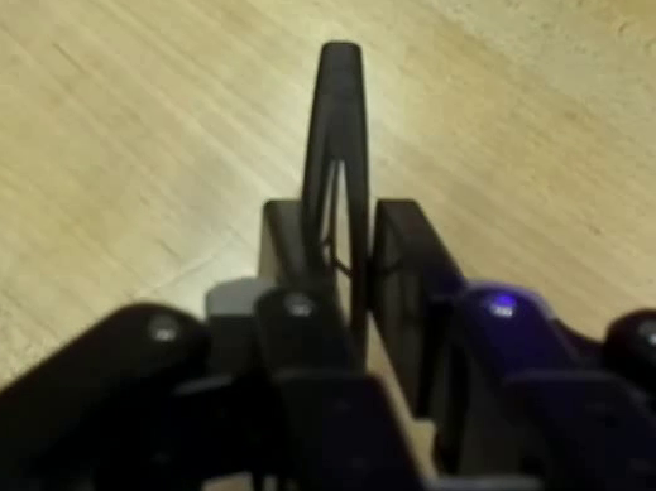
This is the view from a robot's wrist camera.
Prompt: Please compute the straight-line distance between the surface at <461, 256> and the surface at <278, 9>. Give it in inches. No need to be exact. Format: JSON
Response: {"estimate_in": 3}

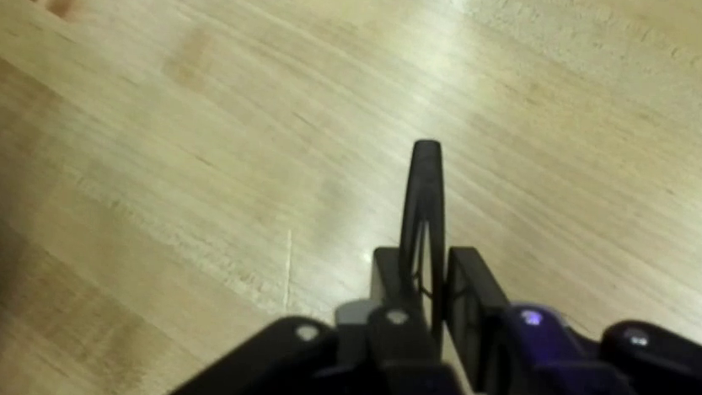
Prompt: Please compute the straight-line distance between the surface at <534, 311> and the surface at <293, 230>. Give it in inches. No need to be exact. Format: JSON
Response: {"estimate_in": 4}

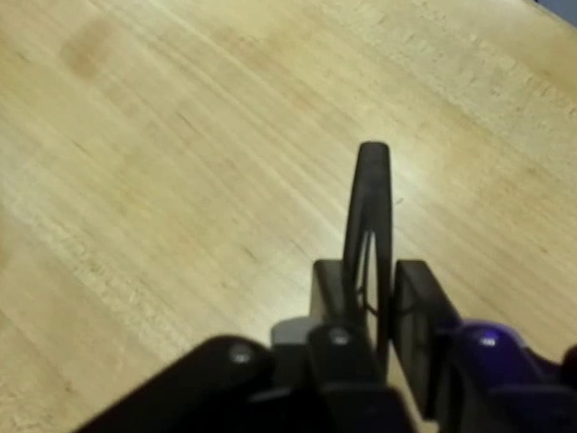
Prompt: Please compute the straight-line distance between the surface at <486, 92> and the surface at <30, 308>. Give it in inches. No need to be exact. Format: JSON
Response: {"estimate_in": 7}

